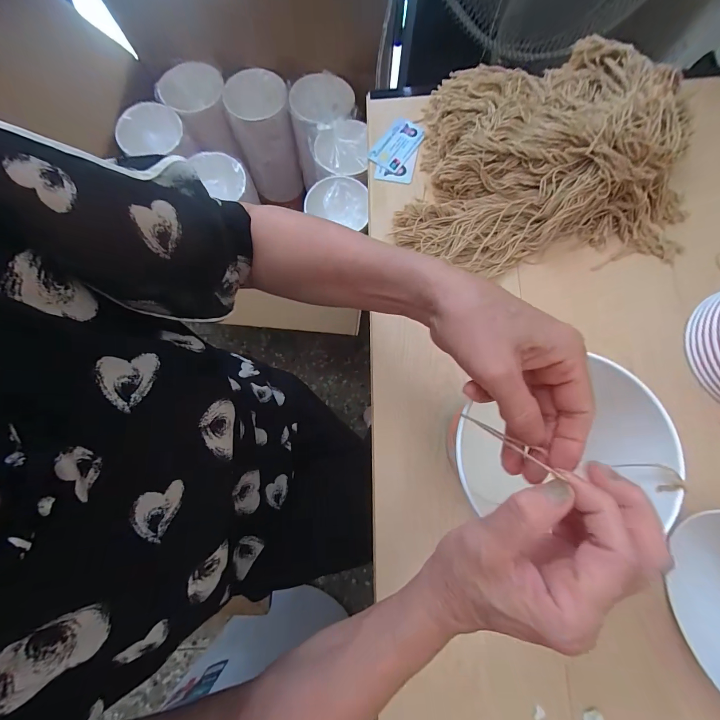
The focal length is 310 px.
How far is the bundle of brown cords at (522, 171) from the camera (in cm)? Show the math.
Edge pixels: (393, 216), (683, 216)
Real size ≈ 37.8 cm
Size in the image = 683 - 393 = 290 px
Distance from the camera = focal length · real size / size in the image = 310 · 37.8 / 290 = 40.4 cm
